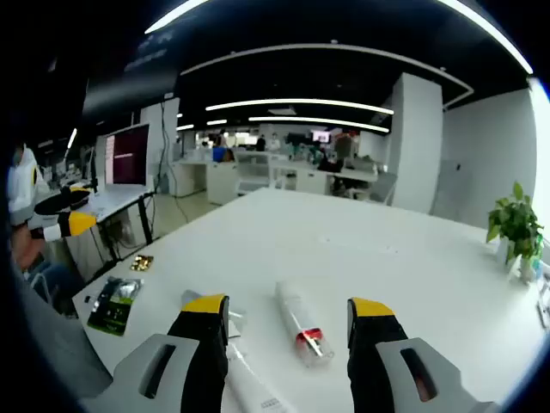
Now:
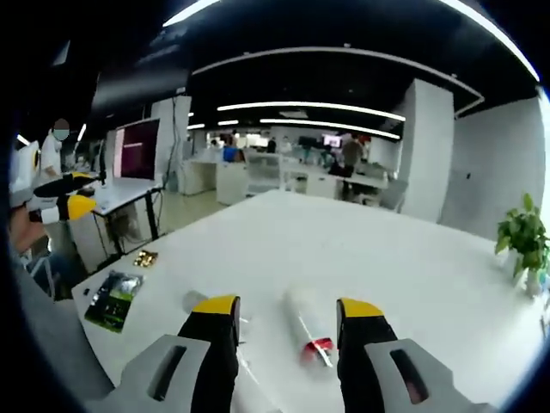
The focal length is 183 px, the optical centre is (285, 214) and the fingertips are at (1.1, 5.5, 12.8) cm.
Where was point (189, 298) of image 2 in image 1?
[185, 297]
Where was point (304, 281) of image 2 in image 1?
[295, 276]
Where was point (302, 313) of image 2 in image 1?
[293, 306]
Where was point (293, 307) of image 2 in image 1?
[284, 301]
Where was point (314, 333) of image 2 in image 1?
[304, 324]
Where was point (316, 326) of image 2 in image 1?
[307, 317]
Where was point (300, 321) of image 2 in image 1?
[290, 313]
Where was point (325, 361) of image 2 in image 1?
[315, 351]
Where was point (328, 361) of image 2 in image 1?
[318, 350]
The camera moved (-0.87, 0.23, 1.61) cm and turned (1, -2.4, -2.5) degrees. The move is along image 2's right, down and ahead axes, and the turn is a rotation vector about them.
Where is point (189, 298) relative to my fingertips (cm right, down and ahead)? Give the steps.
Match in image 1: (185, 297)
Lens distortion: too large to triangulate
Depth ≈ 27.1 cm
Right of the camera ≈ -17.4 cm
Down from the camera ≈ 15.0 cm
From the fingertips = (right, down, depth) - fingertips = (-17.4, 15.0, 27.1) - (1.1, 5.5, 12.8) = (-18.5, 9.5, 14.3) cm
Between the fingers? no
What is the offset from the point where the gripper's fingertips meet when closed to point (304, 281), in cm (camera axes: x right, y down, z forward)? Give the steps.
Match in image 1: (295, 276)
Lens distortion: small
Without the rotation = (295, 276) rotated by (-1, 2.4, 2.5) degrees = (300, 280)
Parallax in x = 300 - 304 = -4 px, too small to triangulate
Depth ≈ 37.2 cm
Right of the camera ≈ 4.0 cm
Down from the camera ≈ 14.3 cm
From the fingertips = (right, down, depth) - fingertips = (4.0, 14.3, 37.2) - (1.1, 5.5, 12.8) = (2.9, 8.8, 24.4) cm
Between the fingers? no
